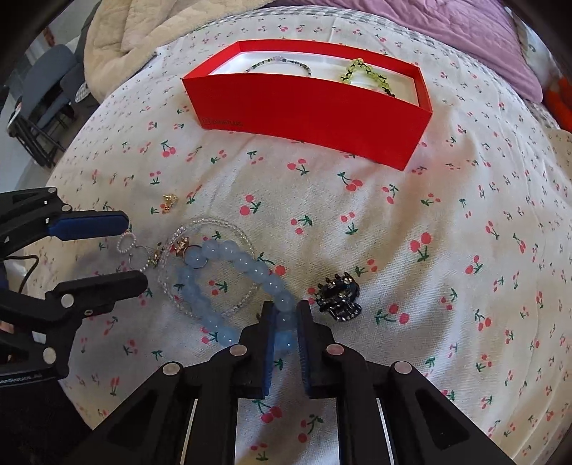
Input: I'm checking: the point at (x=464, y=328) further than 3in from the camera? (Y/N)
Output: Y
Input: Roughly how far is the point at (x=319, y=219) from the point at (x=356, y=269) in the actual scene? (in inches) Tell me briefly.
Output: Straight line: 1.4in.
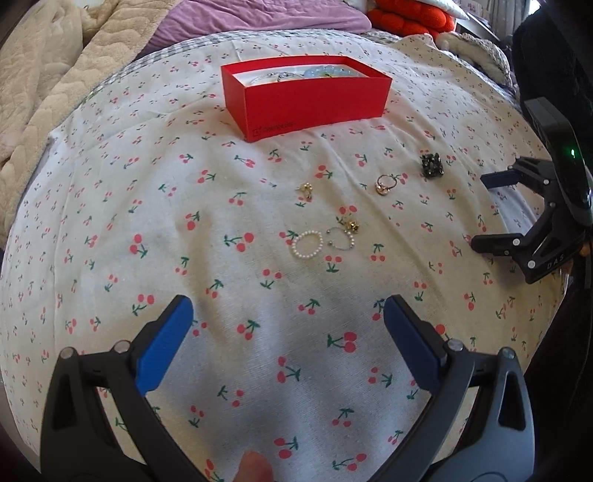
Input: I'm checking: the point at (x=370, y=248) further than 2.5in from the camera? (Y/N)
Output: Y
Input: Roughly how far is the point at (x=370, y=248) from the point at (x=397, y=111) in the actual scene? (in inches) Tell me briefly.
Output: Straight line: 8.3in.
